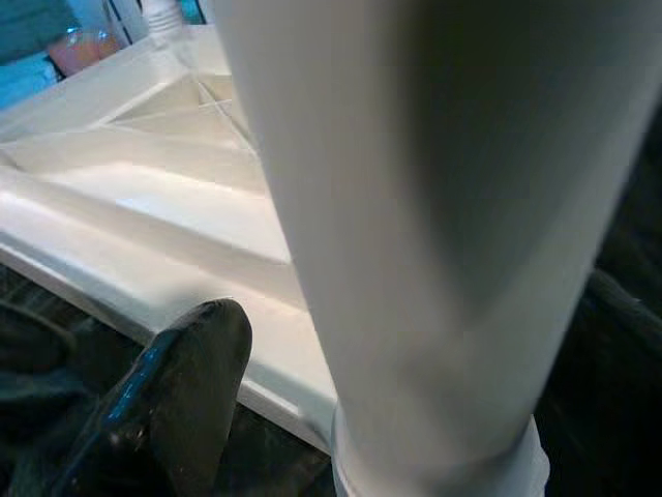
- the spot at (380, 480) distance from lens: 3.1 inches
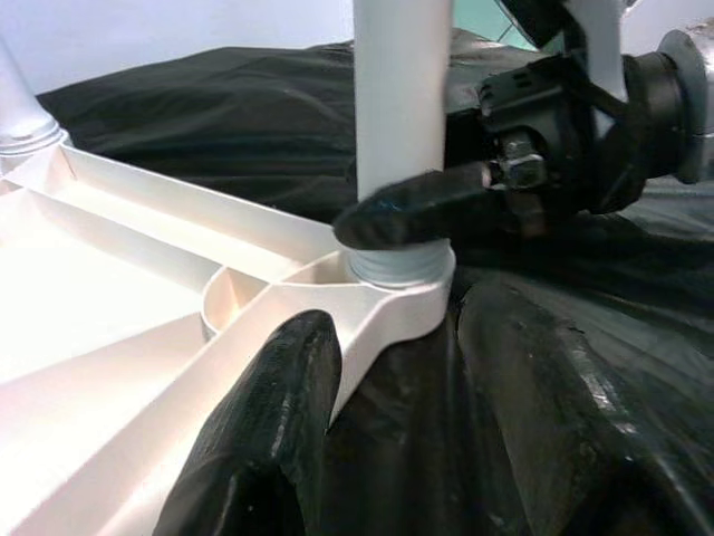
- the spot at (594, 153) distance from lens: 6.6 inches
